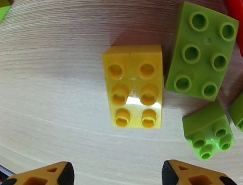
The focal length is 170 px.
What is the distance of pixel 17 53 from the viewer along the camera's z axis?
11.8 centimetres

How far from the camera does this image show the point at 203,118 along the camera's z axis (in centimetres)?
10.2

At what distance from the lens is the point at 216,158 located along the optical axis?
13.2cm

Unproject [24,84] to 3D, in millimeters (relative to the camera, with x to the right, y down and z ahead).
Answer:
(-88, -6, 133)

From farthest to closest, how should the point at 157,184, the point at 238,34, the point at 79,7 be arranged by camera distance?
the point at 157,184, the point at 79,7, the point at 238,34

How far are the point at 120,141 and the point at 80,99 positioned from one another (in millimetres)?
49

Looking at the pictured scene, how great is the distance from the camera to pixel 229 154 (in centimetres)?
12.7

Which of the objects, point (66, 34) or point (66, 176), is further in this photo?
point (66, 34)

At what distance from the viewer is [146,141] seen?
0.443ft

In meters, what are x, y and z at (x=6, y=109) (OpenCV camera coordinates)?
(-0.133, 0.021, 0.159)

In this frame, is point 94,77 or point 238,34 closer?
point 238,34

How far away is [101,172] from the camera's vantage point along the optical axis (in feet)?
0.565

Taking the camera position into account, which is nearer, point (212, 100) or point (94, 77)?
point (212, 100)

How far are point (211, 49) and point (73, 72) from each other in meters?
0.090

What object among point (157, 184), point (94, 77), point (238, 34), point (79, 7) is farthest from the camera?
point (157, 184)

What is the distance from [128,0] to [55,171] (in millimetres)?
102

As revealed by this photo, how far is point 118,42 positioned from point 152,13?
2.8 centimetres

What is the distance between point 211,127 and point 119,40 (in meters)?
0.080

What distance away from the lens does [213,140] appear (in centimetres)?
9.7

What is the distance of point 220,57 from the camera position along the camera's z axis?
0.072m

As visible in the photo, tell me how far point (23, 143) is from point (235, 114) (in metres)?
0.229

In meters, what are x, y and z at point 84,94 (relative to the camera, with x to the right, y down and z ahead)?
(-0.027, 0.002, 0.123)

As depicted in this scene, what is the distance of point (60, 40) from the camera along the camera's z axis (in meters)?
0.106
